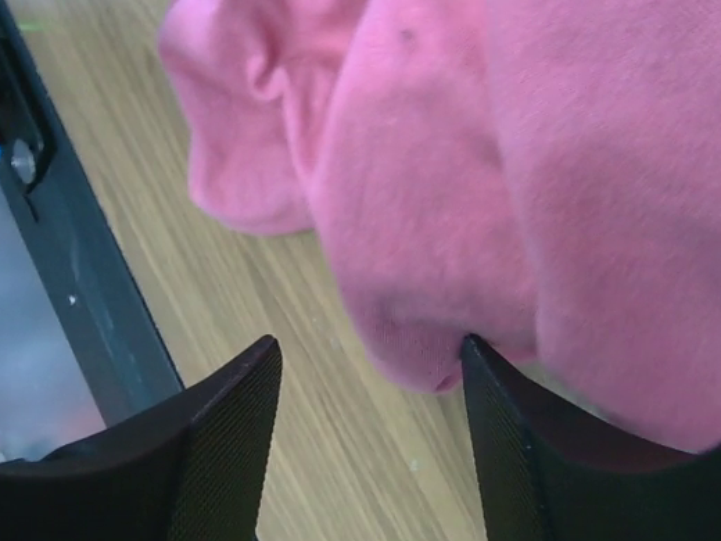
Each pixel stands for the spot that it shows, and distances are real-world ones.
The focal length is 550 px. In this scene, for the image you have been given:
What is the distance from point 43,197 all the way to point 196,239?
0.189 metres

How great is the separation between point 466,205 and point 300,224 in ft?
0.358

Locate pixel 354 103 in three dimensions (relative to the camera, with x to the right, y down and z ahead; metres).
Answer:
(-0.001, -0.034, 0.113)

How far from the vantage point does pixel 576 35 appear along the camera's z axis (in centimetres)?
7.2

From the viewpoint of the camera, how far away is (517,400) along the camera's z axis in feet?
0.311

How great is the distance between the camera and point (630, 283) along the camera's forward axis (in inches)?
3.04

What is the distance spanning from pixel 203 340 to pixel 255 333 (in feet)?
0.161

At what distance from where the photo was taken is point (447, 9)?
10.1cm

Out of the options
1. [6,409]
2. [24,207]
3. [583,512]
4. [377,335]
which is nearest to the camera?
[583,512]

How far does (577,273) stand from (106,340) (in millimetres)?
372

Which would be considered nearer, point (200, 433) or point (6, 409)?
point (200, 433)

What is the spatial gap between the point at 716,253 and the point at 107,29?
0.309 meters

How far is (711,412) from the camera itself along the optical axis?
3.29 inches

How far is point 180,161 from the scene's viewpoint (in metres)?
0.273

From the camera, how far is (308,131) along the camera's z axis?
0.577ft

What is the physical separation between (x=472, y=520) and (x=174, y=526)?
15.1cm

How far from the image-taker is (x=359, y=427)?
0.231 m

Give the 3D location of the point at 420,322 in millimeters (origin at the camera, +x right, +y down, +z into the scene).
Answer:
(14, 12, 124)

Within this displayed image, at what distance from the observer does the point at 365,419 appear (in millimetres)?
227

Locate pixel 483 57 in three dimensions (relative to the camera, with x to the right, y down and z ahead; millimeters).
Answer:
(22, -37, 95)

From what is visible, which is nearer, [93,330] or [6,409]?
[93,330]

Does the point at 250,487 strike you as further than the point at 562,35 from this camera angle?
Yes

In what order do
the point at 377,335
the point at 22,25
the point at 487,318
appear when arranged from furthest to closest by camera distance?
the point at 22,25 → the point at 377,335 → the point at 487,318
